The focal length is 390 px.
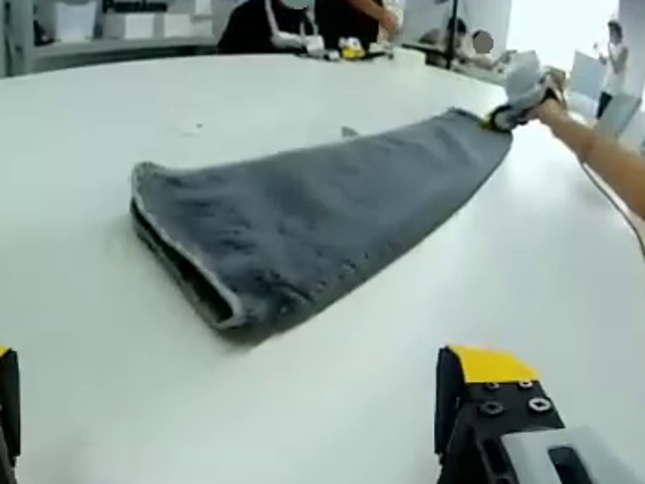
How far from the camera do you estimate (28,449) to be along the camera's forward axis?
0.359 ft

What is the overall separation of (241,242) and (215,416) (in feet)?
0.35

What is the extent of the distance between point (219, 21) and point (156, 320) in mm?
2664

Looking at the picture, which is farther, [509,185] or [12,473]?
[509,185]

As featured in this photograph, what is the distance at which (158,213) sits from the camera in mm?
238

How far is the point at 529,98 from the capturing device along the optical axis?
58.5cm

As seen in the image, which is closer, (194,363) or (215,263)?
(194,363)

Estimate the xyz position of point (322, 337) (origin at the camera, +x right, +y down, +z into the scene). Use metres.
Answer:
(0.002, 0.052, 0.211)

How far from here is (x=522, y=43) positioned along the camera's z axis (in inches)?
198.81

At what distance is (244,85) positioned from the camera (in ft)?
2.42

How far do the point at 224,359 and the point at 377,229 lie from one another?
151 mm

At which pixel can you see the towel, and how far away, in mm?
[311,220], 274 mm

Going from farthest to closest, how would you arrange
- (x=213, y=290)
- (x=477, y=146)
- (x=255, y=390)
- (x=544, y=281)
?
(x=477, y=146)
(x=544, y=281)
(x=213, y=290)
(x=255, y=390)

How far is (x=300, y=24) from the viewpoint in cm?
160.7

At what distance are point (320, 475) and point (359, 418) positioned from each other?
0.116ft

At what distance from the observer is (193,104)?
1.844 ft

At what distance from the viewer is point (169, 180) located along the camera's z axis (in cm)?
27.2

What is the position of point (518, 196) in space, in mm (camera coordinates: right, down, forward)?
(251, -46, 451)
